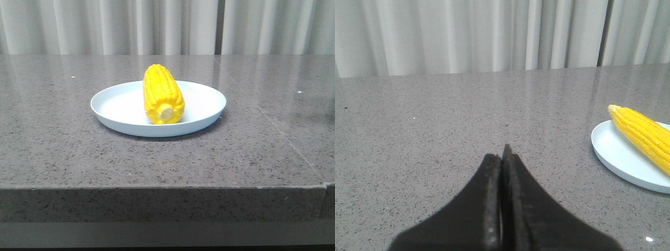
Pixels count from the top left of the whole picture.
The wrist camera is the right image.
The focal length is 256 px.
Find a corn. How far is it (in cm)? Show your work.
Position in the image: (643, 136)
Edges: (634, 146), (656, 121)
Apparent size = sqrt((656 - 634)^2 + (146 - 121)^2) = 33 px
Real size: about 5.1 cm
Distance from the camera = focal length * real size / apparent size = 256 * 5.1 / 33 = 39.6 cm
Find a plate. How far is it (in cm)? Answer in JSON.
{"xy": [617, 156], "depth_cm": 40.8}
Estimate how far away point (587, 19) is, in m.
0.792
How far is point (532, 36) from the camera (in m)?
0.776
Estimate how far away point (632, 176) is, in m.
0.345
